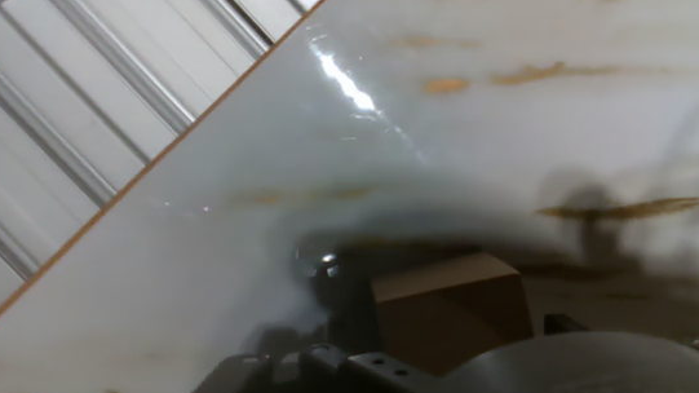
What is the depth value of the spot at pixel (141, 207)? Answer in centimeters.
Its depth is about 24 centimetres.
Which is nearer to us in this shot, the spot at pixel (22, 17) or the spot at pixel (403, 322)?
The spot at pixel (403, 322) is nearer.
For this image, determine the depth of the spot at pixel (565, 146). Answer in centimeters.
It's about 25 centimetres away.
what depth is the spot at pixel (372, 82) at
Answer in centimeters.
Depth: 24 centimetres.
